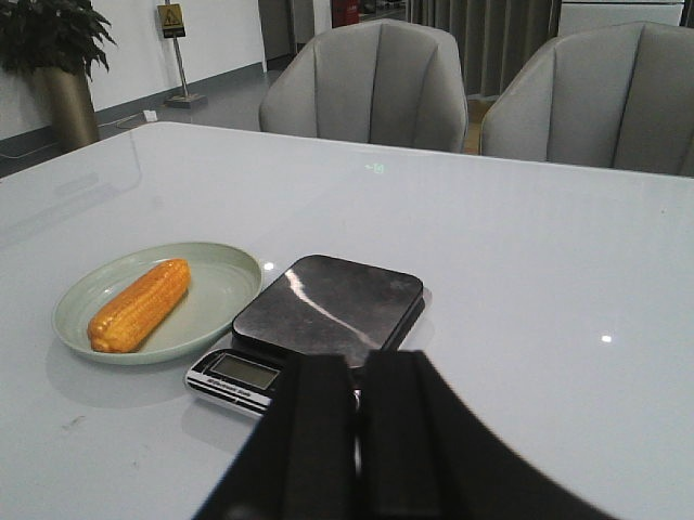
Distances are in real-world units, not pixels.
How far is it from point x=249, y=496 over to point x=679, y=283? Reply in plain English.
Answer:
The direct distance between point x=249, y=496 and point x=679, y=283 works out to 23.2in.
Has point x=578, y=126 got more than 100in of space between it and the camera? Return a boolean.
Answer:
false
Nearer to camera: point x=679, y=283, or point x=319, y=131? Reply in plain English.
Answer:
Of point x=319, y=131 and point x=679, y=283, the one nearer the lens is point x=679, y=283.
